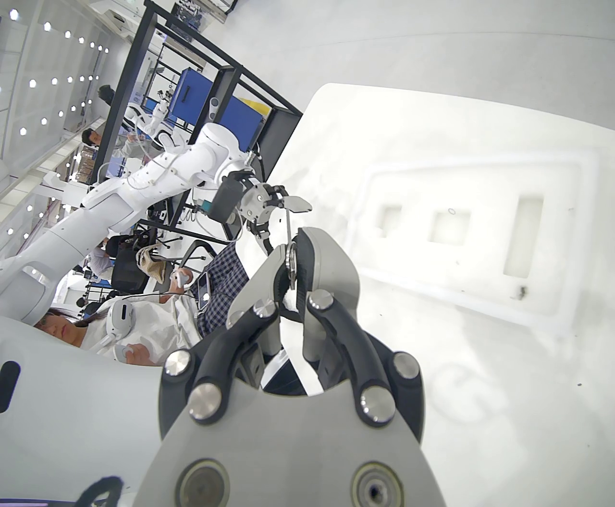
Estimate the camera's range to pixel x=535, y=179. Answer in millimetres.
244 millimetres
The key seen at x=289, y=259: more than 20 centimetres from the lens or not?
no
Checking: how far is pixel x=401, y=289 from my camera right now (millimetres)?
364 millimetres
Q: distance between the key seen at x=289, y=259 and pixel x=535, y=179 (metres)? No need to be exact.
0.32 metres
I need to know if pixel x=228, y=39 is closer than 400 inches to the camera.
yes
